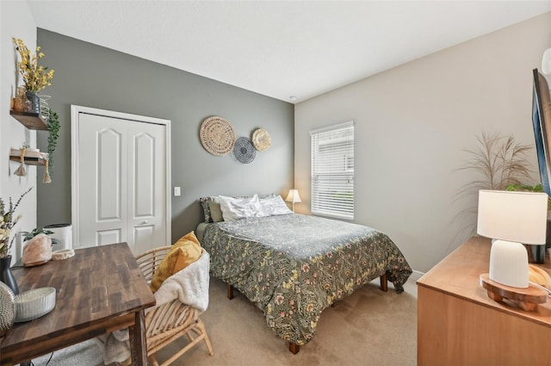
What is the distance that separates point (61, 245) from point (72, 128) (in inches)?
48.5

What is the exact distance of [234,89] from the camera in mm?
3562

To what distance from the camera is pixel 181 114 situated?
3.06 m

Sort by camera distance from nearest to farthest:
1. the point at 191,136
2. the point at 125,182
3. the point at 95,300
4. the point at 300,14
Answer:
1. the point at 95,300
2. the point at 300,14
3. the point at 125,182
4. the point at 191,136

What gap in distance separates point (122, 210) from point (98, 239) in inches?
14.9

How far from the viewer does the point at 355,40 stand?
2.38 metres

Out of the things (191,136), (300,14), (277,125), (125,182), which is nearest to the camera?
(300,14)

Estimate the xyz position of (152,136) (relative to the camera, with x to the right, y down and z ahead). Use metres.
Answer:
(-1.55, -0.59, 2.83)

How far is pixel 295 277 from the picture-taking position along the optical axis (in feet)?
5.41

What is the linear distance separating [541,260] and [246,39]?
3.02m

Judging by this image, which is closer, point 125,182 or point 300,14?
point 300,14

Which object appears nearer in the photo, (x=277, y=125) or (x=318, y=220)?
(x=318, y=220)

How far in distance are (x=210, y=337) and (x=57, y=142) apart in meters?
2.42

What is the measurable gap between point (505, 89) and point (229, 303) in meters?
3.46

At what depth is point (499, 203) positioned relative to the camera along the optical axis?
1048 millimetres

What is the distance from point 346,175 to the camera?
3.54m

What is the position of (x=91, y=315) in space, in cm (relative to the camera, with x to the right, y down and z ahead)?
(-71, 51, 87)

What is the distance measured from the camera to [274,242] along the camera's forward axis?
207 cm

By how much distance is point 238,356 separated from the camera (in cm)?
161

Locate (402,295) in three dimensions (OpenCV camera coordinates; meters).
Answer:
(1.35, 1.20, 2.40)

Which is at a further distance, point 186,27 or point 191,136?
point 191,136

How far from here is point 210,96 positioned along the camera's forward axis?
3318mm

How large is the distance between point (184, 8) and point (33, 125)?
1.53 meters
